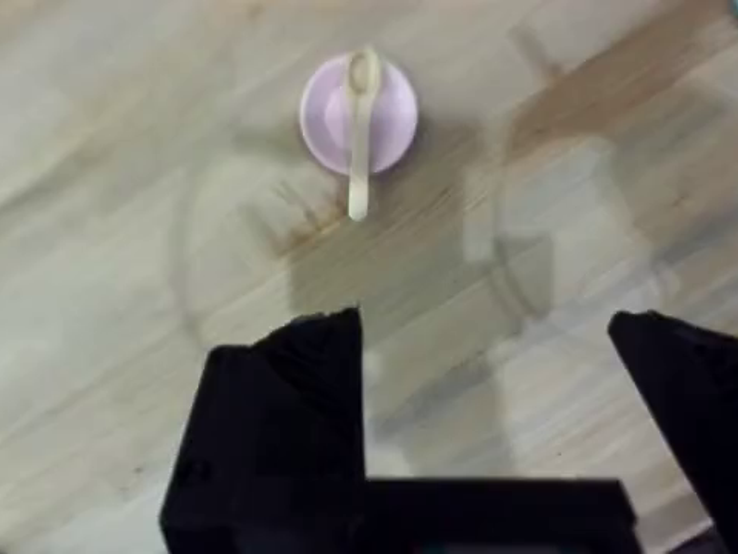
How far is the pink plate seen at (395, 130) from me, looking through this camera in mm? 383
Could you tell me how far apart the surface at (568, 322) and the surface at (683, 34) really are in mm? 214
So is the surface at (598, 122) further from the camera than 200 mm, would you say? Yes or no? yes
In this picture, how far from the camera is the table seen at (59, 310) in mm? 400
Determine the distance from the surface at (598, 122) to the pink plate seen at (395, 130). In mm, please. 144
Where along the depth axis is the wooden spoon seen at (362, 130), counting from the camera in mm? 383
